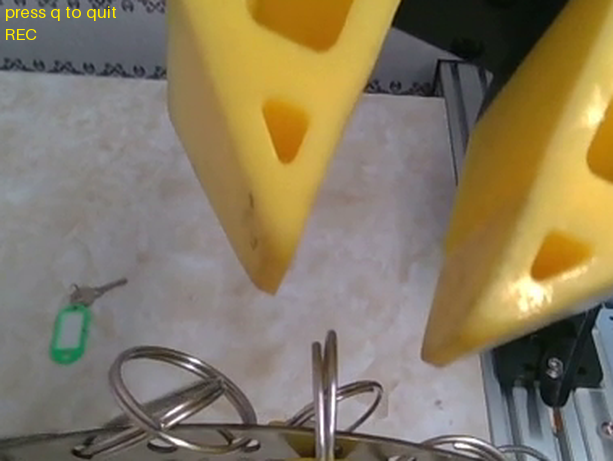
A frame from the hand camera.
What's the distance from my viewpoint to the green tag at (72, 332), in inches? Approximately 17.6 inches
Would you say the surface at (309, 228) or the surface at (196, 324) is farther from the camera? The surface at (309, 228)
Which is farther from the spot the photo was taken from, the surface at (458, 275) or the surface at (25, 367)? The surface at (25, 367)
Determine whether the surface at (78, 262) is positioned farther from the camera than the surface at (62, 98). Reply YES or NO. NO
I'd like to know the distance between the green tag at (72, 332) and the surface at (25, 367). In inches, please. Approximately 1.5 inches
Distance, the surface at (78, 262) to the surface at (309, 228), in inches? Approximately 7.2 inches
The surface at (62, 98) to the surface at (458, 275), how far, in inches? Approximately 25.3 inches
